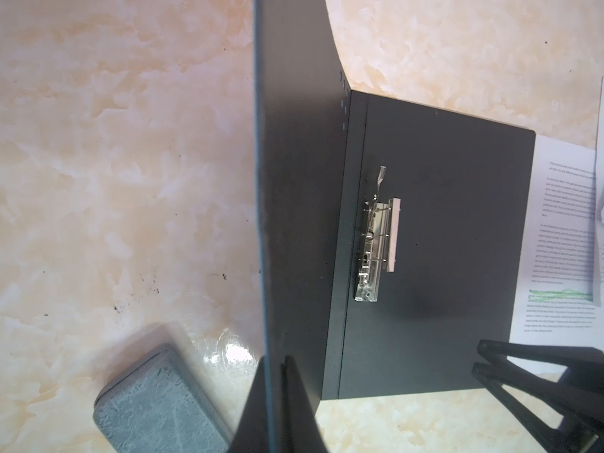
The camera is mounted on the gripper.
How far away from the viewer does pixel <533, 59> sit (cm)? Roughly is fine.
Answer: 35 cm
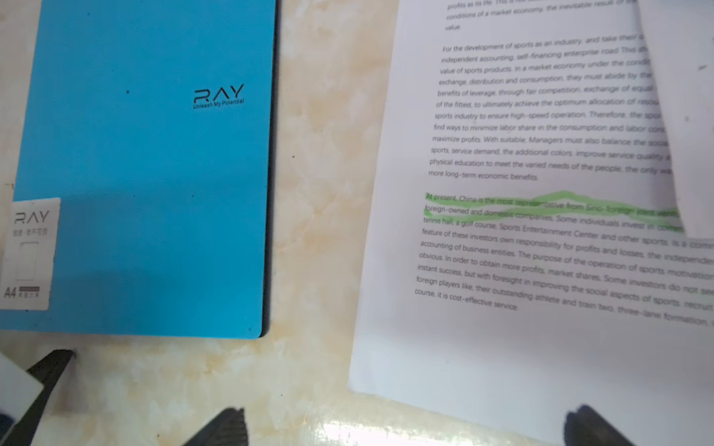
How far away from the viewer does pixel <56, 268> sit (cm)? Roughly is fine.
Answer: 31 cm
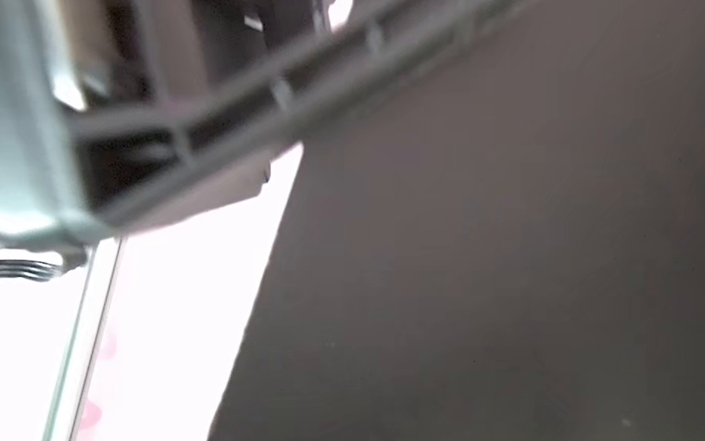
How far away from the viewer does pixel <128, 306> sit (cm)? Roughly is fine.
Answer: 52 cm
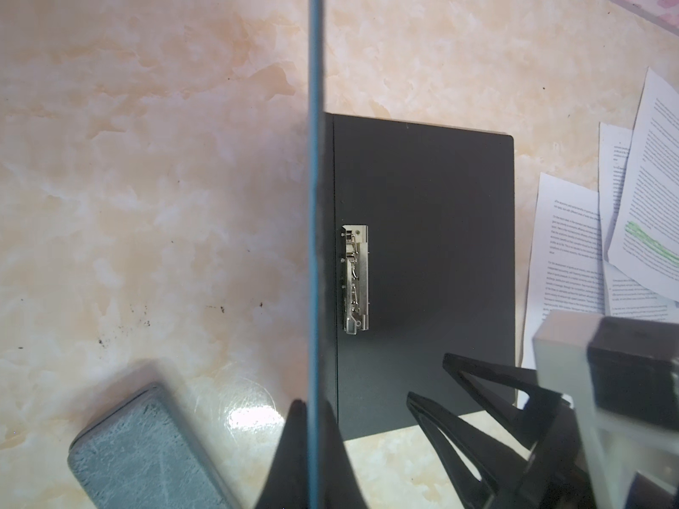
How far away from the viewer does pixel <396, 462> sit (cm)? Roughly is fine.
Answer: 32 cm
